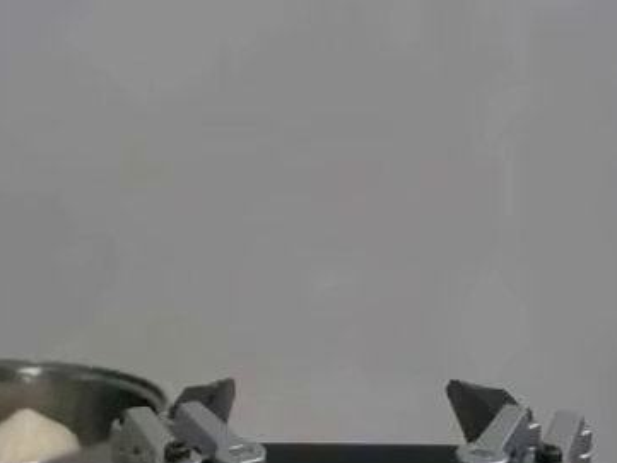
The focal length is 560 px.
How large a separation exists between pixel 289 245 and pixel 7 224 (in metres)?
0.365

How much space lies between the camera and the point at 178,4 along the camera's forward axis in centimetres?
61.8

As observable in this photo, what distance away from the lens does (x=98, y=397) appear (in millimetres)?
442

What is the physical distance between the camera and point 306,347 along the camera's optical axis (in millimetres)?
577

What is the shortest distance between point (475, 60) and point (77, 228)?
48.1 cm

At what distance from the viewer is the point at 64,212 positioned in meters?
0.676

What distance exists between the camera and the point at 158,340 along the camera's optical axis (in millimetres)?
631

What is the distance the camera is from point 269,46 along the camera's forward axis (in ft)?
1.933

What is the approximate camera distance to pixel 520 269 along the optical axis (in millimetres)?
523

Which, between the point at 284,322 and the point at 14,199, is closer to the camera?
the point at 284,322

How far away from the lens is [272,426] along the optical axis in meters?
0.579

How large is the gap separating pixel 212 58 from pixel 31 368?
1.165ft

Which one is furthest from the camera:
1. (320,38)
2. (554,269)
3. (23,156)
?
(23,156)

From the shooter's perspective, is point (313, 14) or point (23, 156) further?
point (23, 156)

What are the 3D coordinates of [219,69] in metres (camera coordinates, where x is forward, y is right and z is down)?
(0.607, -0.095, -0.172)

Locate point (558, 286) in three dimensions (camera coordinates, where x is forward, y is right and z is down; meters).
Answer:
(0.516, 0.233, 0.051)

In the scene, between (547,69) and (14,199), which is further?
(14,199)

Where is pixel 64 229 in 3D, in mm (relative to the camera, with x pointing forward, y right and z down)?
(675, -293, -2)

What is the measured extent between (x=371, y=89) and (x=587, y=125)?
0.667 feet

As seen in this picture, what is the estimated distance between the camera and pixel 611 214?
50.8 cm

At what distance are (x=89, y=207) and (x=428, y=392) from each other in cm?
43.8

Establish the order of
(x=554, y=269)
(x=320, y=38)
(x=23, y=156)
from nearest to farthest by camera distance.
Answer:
(x=554, y=269) → (x=320, y=38) → (x=23, y=156)

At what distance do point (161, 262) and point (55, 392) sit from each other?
0.692 ft
